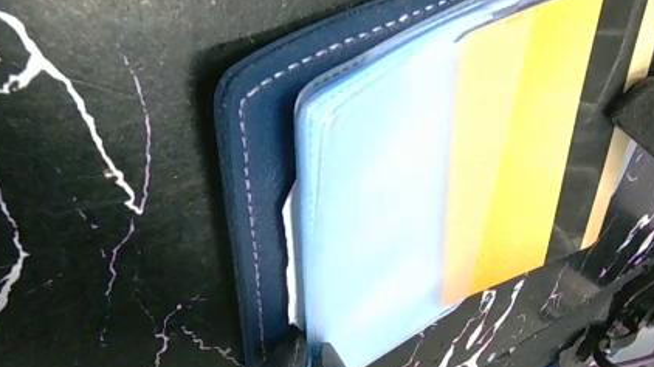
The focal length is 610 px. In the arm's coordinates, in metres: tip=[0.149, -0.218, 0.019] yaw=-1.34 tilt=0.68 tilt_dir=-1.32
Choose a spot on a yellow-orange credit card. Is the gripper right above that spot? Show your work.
Yellow-orange credit card: at (536, 158)
Where the gripper would land: (294, 334)
Offset right in the image ~ 0.063 m
Offset up in the image ~ 0.032 m
Image right, in the arm's axes = (cos(yaw), sin(yaw)) = (cos(-1.34), sin(-1.34)) = (0.229, -0.973)
Image up, in the arm's axes = (-sin(yaw), cos(yaw)) = (0.973, 0.229)
Move = offset right * image right + offset up * image up = 0.063 * (0.229, -0.973) + 0.032 * (0.973, 0.229) = (0.046, -0.054) m
New position = tip + move = (0.149, -0.218) + (0.046, -0.054) = (0.195, -0.272) m
Distance to move = sqrt(0.046**2 + (-0.054)**2) = 0.071 m
Lined up (within 0.02 m)? 0.071 >= 0.02, so no
